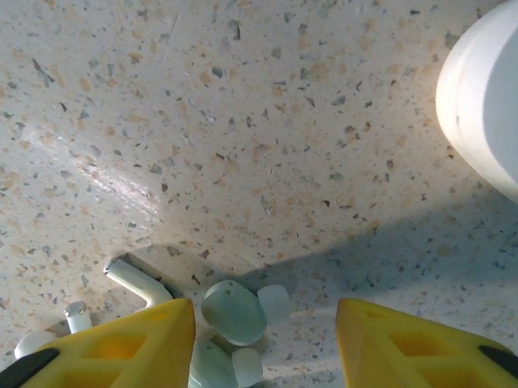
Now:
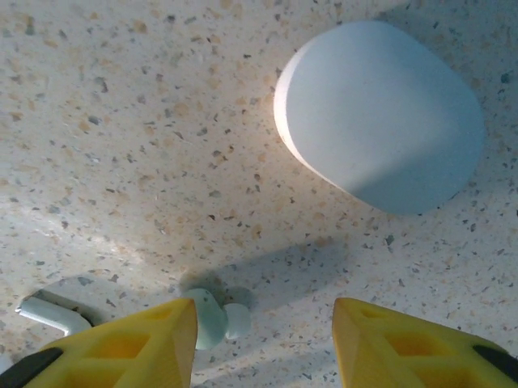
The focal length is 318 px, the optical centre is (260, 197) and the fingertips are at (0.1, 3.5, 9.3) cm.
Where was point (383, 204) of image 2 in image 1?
out of view
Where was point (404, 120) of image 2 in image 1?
out of view
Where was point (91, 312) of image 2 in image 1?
[173, 285]
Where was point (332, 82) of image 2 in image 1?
out of view
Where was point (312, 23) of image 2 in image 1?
out of view
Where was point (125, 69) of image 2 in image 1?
[265, 14]
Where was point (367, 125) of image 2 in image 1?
out of view
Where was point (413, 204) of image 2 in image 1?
out of view
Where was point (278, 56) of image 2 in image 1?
[453, 17]
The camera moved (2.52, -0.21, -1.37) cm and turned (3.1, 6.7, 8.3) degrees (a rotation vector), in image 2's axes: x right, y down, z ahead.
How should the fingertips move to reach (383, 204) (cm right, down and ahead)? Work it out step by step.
In image 1: out of view, so can't triangulate
Depth by eye ≈ 8.8 cm
Right of the camera = (x - centre x) * depth / focal length = (383 - 260) * 8.8 / 318 = 3.4 cm
Down from the camera = (y - centre y) * depth / focal length = (204 - 197) * 8.8 / 318 = 0.2 cm
From the fingertips = (right, down, depth) - fingertips = (3.4, 0.2, 8.8) - (0.1, 3.5, 9.3) = (3.3, -3.3, -0.5) cm
Is that point where the fingertips would close? no
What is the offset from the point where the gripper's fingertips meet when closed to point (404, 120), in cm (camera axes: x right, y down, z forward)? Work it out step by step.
In image 1: out of view, so can't triangulate
Depth by eye ≈ 7.9 cm
Right of the camera = (x - centre x) * depth / focal length = (404 - 260) * 7.9 / 318 = 3.6 cm
Down from the camera = (y - centre y) * depth / focal length = (120 - 197) * 7.9 / 318 = -1.9 cm
From the fingertips = (right, down, depth) - fingertips = (3.6, -1.9, 7.9) - (0.1, 3.5, 9.3) = (3.5, -5.4, -1.4) cm
Is that point where the fingertips would close? no
